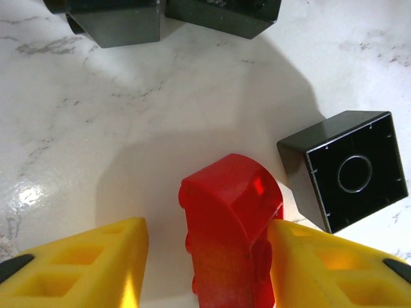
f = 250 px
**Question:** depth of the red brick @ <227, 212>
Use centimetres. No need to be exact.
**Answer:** Approximately 7 centimetres

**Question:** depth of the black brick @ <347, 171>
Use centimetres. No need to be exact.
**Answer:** Approximately 8 centimetres

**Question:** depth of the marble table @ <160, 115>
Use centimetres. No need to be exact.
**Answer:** Approximately 9 centimetres

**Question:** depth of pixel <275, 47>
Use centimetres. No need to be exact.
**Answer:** Approximately 9 centimetres

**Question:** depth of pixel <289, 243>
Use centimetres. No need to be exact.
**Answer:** Approximately 7 centimetres

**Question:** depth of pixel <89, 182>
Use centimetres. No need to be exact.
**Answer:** Approximately 9 centimetres

